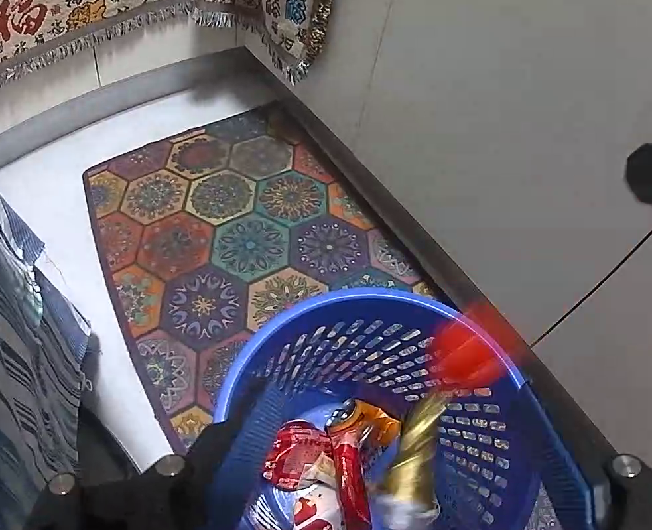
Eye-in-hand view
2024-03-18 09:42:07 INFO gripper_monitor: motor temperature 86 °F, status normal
Length of the straight line joining the spot at (113, 20) and the patterned mat at (245, 226) in inches? Round it. Write numbers in words.
Twenty inches
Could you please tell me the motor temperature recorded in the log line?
86 °F
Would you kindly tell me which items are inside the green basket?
The basket is actually blue, and it holds some crumpled, colourful cans or wrappers.
Between the red snack wrappers at (351, 484) and the spot at (202, 497), which is further from where the shot was taken?
The red snack wrappers at (351, 484)
Pick the nearer of the patterned mat at (245, 226) and the spot at (453, 471).
The spot at (453, 471)
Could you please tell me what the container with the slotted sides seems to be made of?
Blue plastic
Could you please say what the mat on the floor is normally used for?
It is normally used for wiping feet and protecting the floor.
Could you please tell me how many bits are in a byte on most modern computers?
Eight bits
Between the spot at (594, 173) and the spot at (235, 88), what's closest to the camera?
The spot at (594, 173)
